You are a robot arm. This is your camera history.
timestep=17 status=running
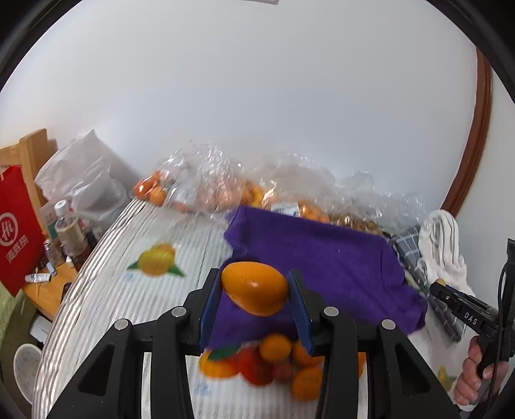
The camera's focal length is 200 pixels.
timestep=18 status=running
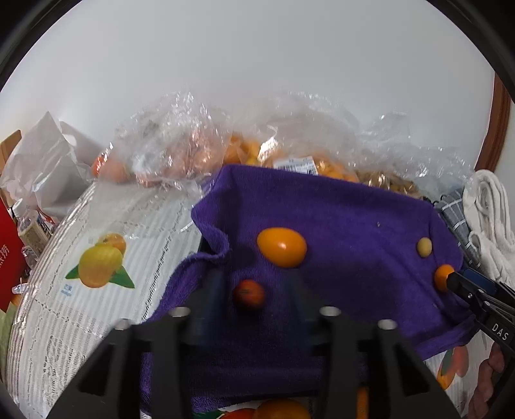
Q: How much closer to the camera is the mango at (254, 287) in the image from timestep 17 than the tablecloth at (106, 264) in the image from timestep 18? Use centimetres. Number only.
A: 4.4
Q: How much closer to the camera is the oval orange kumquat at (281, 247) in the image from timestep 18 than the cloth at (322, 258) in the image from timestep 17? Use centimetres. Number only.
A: 18.2
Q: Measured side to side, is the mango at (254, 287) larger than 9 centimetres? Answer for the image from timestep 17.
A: No
